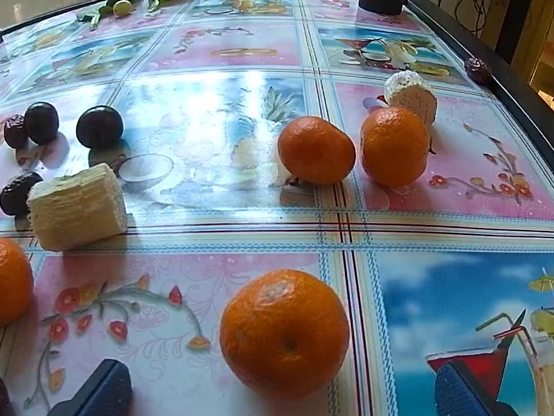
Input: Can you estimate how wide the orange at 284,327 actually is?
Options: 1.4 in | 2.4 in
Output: 1.4 in
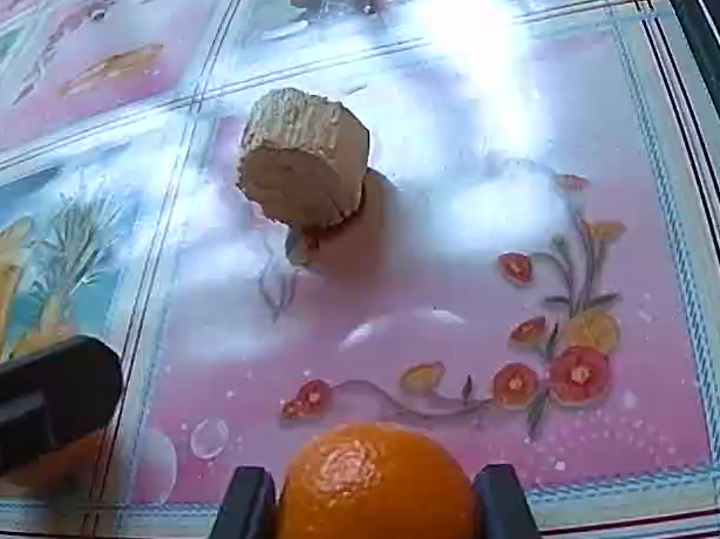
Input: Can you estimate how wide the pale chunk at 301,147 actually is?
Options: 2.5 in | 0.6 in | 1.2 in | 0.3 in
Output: 1.2 in
